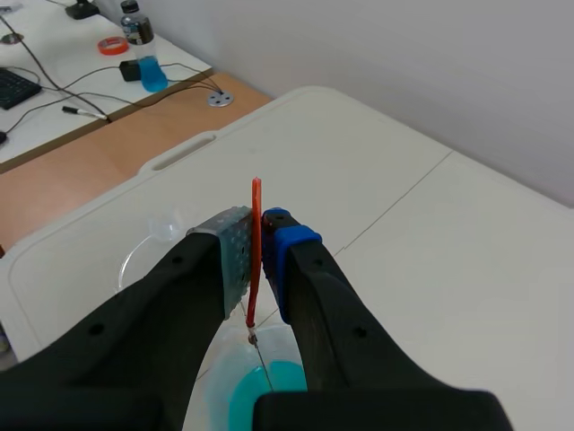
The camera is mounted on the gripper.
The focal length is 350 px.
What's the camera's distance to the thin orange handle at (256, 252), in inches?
That's 4.9 in.

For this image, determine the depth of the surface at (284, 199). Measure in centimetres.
It's 44.5 cm away.

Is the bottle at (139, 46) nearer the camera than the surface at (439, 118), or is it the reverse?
That would be the surface at (439, 118).

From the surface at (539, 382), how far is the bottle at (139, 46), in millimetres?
I'd say 1015 mm.

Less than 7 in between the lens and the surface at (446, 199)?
No.

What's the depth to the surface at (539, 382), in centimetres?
Approximately 30.8 cm.

